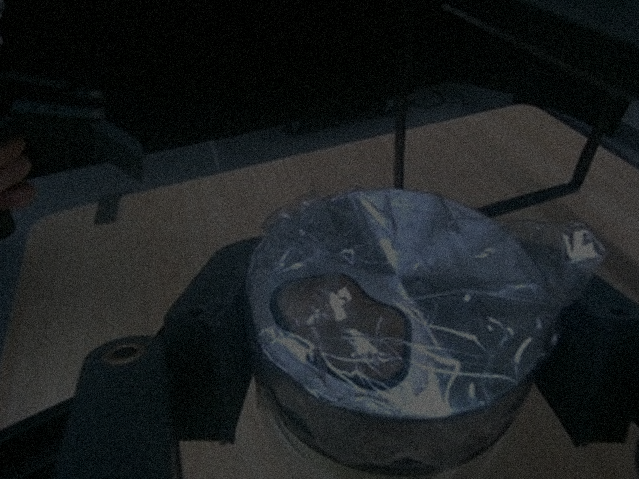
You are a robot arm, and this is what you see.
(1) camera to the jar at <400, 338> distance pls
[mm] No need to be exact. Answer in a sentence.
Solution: It's 72 mm away.
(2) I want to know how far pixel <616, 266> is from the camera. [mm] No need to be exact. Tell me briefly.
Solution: About 382 mm.
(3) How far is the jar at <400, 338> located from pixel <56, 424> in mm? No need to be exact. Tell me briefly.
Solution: roughly 54 mm
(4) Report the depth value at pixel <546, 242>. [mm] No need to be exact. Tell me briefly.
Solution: 85 mm.
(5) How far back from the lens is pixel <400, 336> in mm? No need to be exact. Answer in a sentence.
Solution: The depth is 72 mm.
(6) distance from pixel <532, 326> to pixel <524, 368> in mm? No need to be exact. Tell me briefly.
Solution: Straight line: 9 mm.
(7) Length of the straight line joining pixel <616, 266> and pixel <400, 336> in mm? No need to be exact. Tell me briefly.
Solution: Somewhere around 404 mm.
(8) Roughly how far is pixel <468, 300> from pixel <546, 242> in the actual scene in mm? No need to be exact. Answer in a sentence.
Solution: I get 23 mm.
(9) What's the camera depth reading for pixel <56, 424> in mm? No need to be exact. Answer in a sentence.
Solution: It's about 67 mm away.
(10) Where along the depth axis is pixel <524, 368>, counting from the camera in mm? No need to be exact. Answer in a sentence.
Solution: It's 68 mm away.
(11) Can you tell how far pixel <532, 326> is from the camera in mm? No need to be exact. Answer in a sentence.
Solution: Its depth is about 73 mm.
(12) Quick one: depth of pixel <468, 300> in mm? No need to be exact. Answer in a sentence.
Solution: That's 77 mm.
